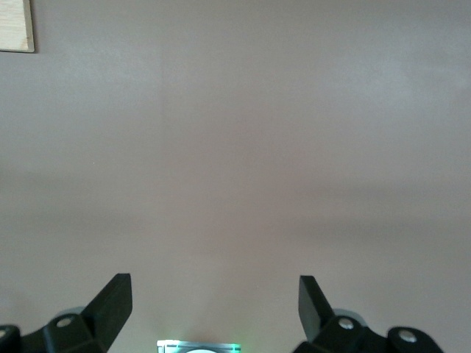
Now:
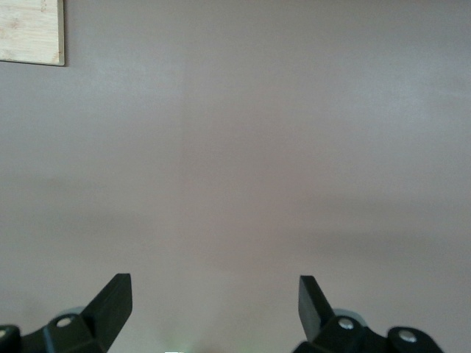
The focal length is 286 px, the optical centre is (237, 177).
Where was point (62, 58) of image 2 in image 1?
[32, 44]
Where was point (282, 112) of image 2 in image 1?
[263, 93]
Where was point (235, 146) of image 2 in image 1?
[217, 130]
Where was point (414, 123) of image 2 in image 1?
[398, 100]
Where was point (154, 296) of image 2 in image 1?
[143, 285]
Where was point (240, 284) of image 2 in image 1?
[228, 270]
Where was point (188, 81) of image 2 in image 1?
[165, 64]
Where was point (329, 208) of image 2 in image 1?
[314, 190]
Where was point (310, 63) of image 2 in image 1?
[290, 41]
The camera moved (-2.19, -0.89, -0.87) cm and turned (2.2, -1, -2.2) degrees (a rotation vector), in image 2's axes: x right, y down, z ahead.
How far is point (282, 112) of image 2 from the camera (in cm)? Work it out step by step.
Match in image 1: (263, 93)
Lens distortion: small
Corrected for the turn = (263, 93) rotated by (-2.2, 1, 2.2) degrees = (271, 106)
Parallax in x = 271 - 282 = -11 px
Pixels from centre = 271 - 237 = 34 px
Depth = (focal length · move right - pixels from centre · move ahead) / parallax = (286 · (-2.19) - 34 · (-0.87)) / (-11) = (-626.34 - (-29.58)) / (-11) = -596.76 / (-11) = 54.3 cm
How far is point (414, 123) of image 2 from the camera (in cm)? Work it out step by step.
Match in image 1: (398, 100)
Lens distortion: small
Corrected for the turn = (398, 100) rotated by (-2.2, 1, 2.2) degrees = (406, 117)
Parallax in x = 406 - 414 = -8 px, too small to triangulate
Depth by eye ≈ 54.2 cm
